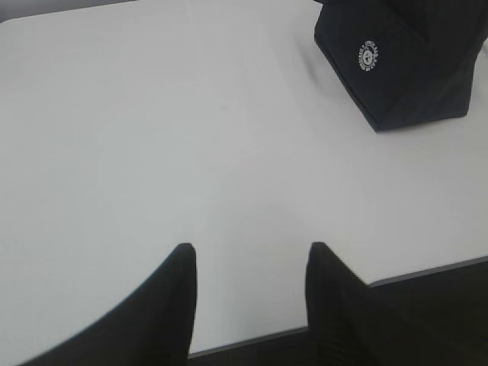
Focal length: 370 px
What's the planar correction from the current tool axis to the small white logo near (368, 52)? The gripper should go 13.8 centimeters right and 4.6 centimeters up.
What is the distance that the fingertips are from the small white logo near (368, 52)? About 38.5 centimeters straight-line.
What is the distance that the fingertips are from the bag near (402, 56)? About 34.7 centimeters straight-line.
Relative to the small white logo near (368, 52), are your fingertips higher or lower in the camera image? In the camera image, the fingertips appear lower than the small white logo near (368, 52).
